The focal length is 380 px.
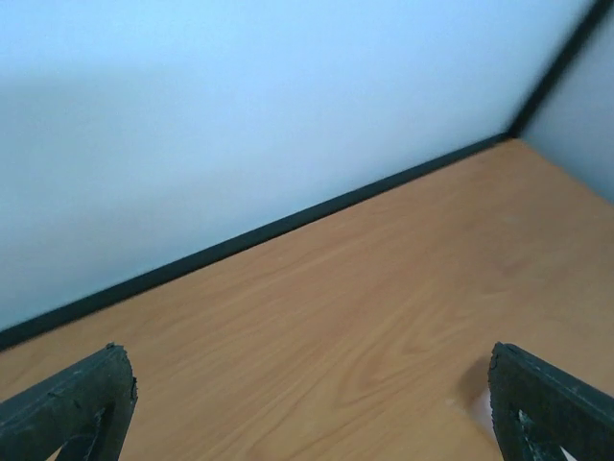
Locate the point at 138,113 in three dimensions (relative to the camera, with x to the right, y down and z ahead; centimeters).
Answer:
(-13.0, -9.2, 29.3)

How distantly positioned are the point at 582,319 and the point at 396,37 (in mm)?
406

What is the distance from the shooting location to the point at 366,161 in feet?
1.759

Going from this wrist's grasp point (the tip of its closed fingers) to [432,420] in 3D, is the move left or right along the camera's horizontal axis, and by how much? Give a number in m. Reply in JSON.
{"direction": "right", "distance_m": 0.122}

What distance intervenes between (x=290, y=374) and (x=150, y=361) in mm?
132

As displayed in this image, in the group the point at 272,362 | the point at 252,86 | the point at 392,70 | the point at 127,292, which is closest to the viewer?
the point at 252,86

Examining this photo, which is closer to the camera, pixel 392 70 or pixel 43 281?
pixel 43 281

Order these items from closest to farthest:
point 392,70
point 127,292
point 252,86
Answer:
point 252,86
point 127,292
point 392,70

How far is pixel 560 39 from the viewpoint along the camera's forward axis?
61.5cm

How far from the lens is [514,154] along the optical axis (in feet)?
2.215

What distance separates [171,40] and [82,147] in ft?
0.347

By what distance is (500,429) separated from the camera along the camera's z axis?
0.289ft

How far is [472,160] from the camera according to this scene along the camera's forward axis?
64.1 cm

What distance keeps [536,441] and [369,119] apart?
43.5 cm

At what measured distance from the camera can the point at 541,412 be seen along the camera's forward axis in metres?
0.073

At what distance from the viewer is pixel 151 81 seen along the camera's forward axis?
280mm

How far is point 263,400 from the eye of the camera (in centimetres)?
34.4

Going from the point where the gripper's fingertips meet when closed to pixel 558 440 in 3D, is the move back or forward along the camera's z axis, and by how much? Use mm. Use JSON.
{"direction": "back", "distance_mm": 25}

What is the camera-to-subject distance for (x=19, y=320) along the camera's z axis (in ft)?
1.213

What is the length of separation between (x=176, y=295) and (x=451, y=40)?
43.9 cm

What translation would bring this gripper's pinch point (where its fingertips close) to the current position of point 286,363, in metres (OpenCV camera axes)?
(-0.019, 0.095, 0.274)

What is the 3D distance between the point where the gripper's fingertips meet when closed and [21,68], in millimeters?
259

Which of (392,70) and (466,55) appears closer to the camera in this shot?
(392,70)

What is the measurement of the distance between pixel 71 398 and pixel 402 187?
0.540 metres

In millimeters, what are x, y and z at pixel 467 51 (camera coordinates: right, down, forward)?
(215, -236, 487)

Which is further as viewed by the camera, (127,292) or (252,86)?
(127,292)

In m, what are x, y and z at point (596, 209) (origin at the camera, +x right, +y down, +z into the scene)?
(0.479, -0.036, 0.607)
